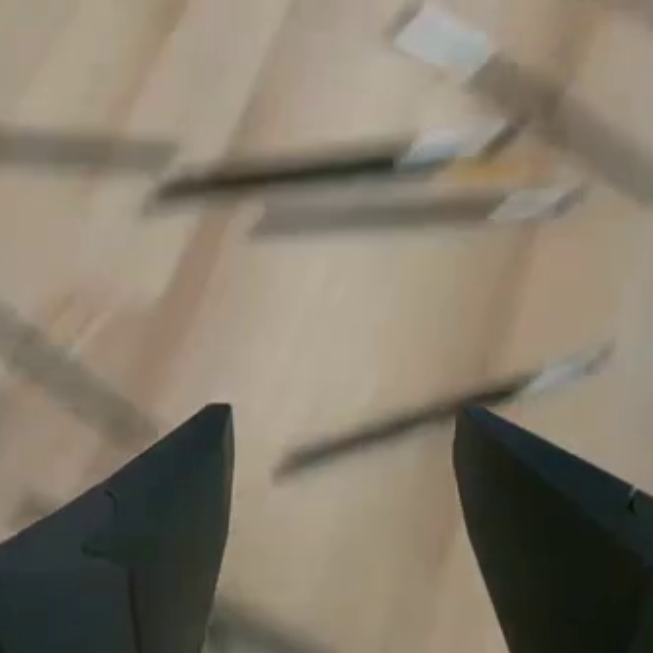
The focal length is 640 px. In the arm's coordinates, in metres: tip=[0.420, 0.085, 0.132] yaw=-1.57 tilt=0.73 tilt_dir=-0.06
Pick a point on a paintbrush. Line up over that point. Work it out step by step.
Paintbrush: pixel (575, 368)
Where the gripper would land: (301, 535)
Error right in the image ~ 0.113 m
Error up in the image ~ 0.067 m
Image right, in the arm's axes = (cos(yaw), sin(yaw)) = (cos(-1.57), sin(-1.57)) = (0.001, -1.000)
Image up, in the arm's axes = (-sin(yaw), cos(yaw)) = (1.000, 0.001)
Move = error right * image right + error up * image up = 0.113 * (0.001, -1.000) + 0.067 * (1.000, 0.001) = (0.067, -0.113) m
Goal = tip + move = (0.420, 0.085) + (0.067, -0.113) = (0.487, -0.028) m
Length of the move = sqrt(0.067**2 + (-0.113)**2) = 0.131 m
Lined up before the move (within 0.02 m)? 0.131 >= 0.02, so no
